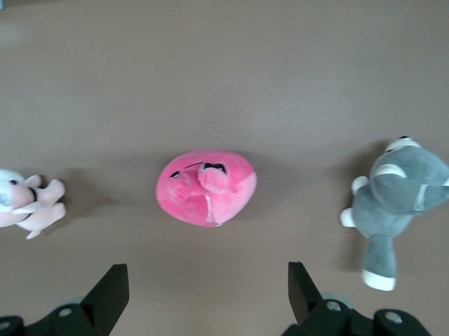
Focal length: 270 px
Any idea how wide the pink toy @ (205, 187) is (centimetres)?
17.1 cm

